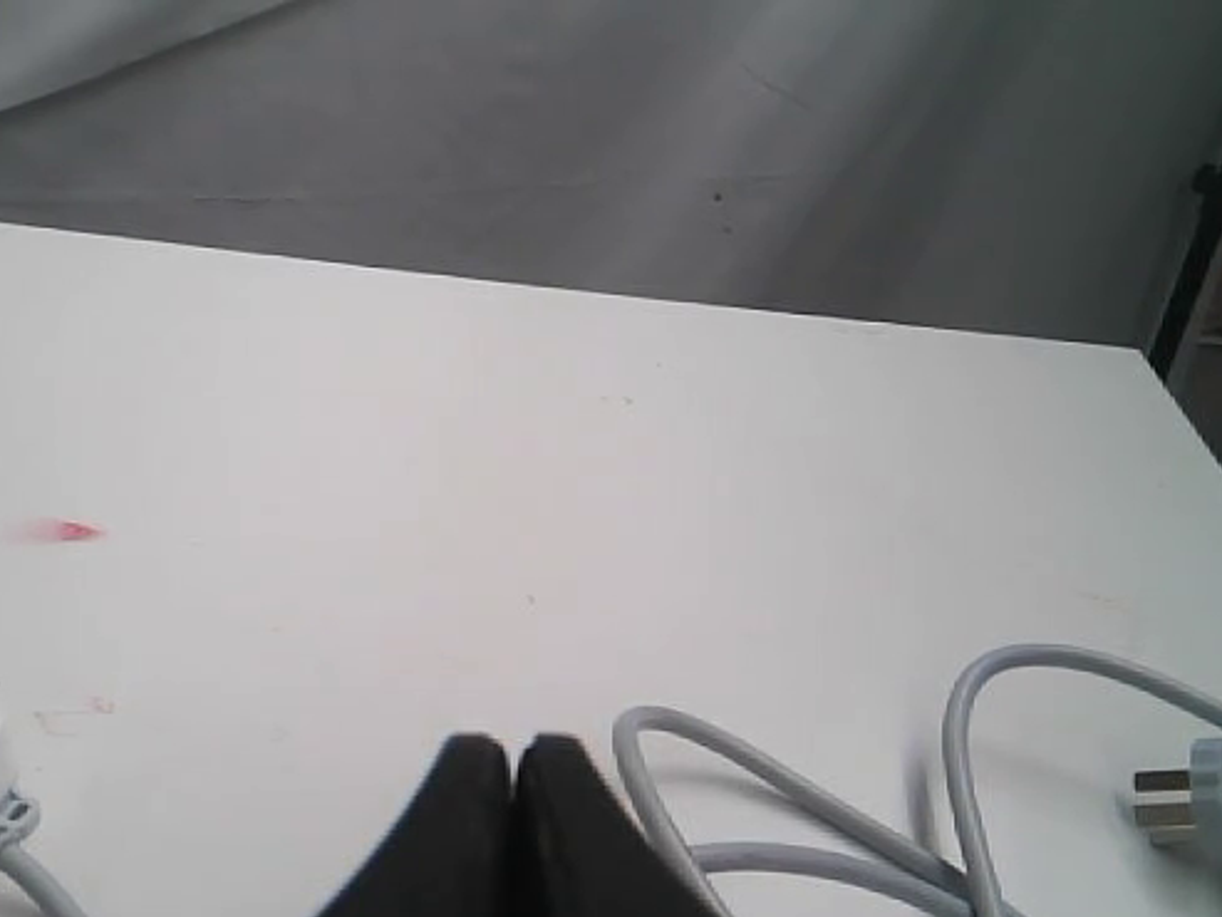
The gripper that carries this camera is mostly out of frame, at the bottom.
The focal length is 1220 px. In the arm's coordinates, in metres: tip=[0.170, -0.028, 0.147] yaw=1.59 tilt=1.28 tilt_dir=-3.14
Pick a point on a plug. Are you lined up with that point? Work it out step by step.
Plug: pixel (1215, 804)
Going straight down, the gripper lands: below the image
Offset right in the image ≈ 0.214 m
Offset up in the image ≈ 0.158 m
Image right, in the arm's axes = (cos(yaw), sin(yaw)) = (cos(1.59), sin(1.59)) = (-0.019, 1.000)
Image up, in the arm's axes = (-sin(yaw), cos(yaw)) = (-1.000, -0.019)
Move = offset right × image right + offset up × image up = 0.214 × (-0.019, 1.000) + 0.158 × (-1.000, -0.019) = (-0.162, 0.211) m
Goal = tip + move = (0.170, -0.028) + (-0.162, 0.211) = (0.008, 0.183) m
Distance to move = √((-0.162)² + 0.211²) = 0.266 m
Lined up (within 0.02 m)? 0.266 ≥ 0.02, so no
